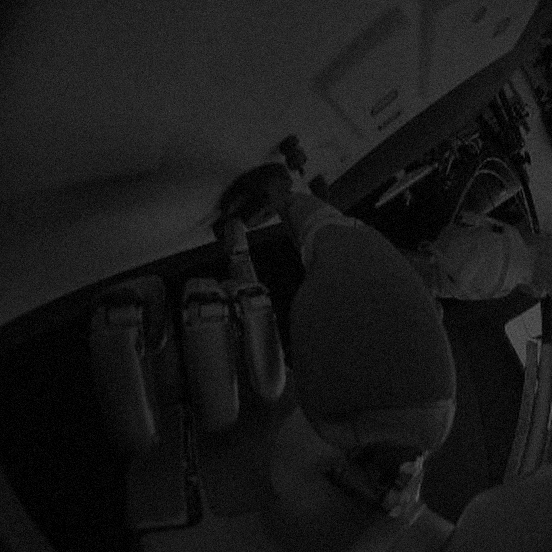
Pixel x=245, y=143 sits 9.5 cm from the camera.
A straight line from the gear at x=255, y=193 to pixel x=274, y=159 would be 2.4 cm long.
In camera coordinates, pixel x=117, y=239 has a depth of 9.7 cm.
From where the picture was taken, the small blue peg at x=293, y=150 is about 11.1 cm away.
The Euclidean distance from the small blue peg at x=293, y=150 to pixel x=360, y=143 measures 10.9 cm.
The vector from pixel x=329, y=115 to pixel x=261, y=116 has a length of 5.3 cm.
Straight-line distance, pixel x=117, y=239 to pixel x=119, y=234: 0.4 cm.
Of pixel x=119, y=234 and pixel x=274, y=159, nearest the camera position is pixel x=119, y=234.
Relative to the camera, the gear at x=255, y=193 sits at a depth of 12.7 cm.
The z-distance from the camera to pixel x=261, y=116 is 8.3 cm.
